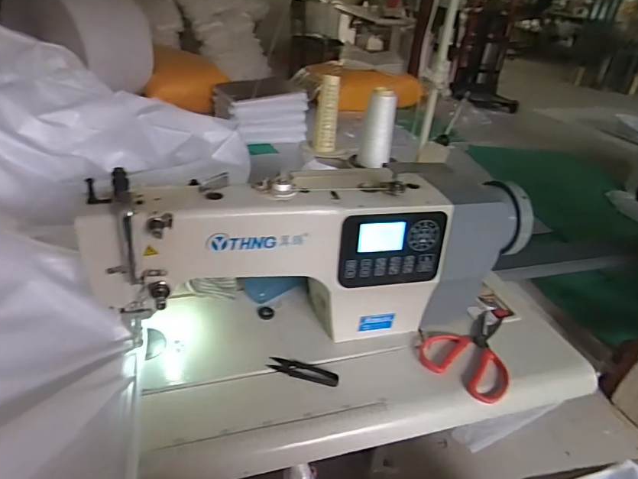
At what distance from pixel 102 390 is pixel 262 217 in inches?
11.21

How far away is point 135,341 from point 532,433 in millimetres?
1387

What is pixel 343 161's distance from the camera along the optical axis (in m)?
1.03

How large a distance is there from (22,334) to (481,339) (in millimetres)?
643

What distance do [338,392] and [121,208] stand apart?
14.14 inches

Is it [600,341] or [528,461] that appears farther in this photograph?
[600,341]

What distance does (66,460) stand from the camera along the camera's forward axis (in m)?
0.47

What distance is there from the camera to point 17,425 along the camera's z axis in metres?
0.46

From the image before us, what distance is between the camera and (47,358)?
555 millimetres

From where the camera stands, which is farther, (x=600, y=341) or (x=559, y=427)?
(x=600, y=341)

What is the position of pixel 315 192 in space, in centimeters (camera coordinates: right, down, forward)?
(-0.4, -6.1, 57.5)

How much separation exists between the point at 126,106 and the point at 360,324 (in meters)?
0.89

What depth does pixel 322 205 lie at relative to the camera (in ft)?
1.80

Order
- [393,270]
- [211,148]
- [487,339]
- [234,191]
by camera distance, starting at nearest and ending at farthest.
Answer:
1. [234,191]
2. [393,270]
3. [487,339]
4. [211,148]

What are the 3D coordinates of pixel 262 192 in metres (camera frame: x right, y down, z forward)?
(-0.071, -0.059, 0.558)

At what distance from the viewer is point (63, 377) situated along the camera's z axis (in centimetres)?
55.3

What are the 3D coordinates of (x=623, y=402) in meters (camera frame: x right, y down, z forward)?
(1.057, 0.563, 1.599)

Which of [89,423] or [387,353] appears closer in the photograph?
[89,423]

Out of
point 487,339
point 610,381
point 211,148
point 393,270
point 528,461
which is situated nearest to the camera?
point 393,270

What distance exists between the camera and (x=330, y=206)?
1.809ft

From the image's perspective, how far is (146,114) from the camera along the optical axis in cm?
118.9

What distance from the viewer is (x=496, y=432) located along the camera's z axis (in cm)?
144.9

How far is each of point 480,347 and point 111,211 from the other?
55.7 centimetres
